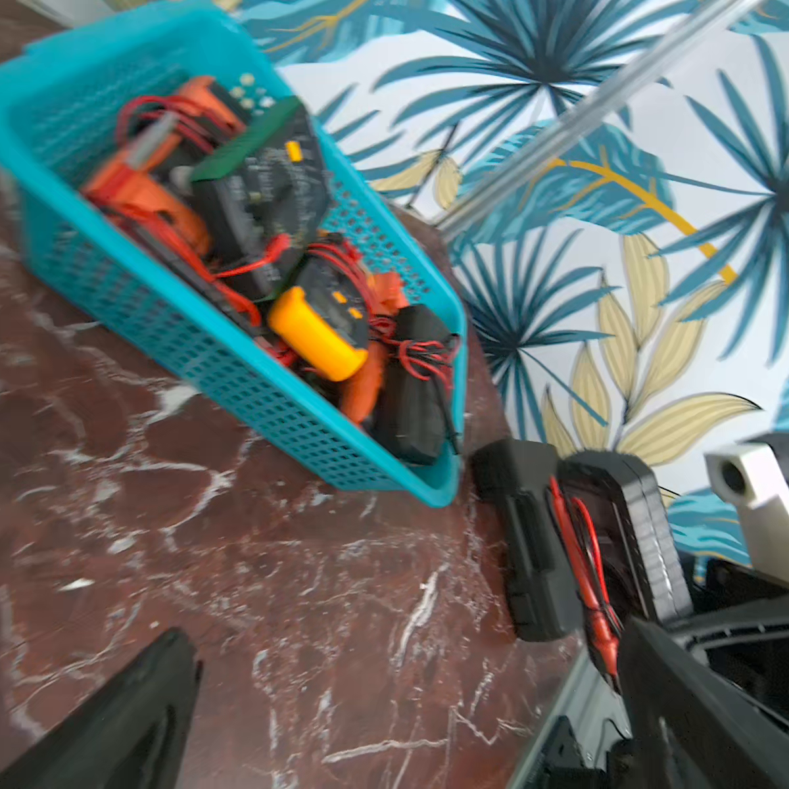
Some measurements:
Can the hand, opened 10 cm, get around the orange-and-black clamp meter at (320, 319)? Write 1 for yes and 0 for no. 1
